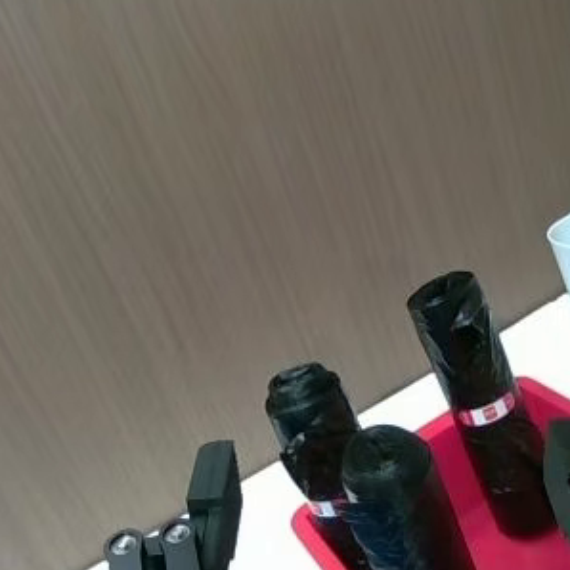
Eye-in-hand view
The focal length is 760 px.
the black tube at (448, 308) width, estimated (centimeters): 3.8
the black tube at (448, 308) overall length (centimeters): 16.2
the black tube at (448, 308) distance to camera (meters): 0.411
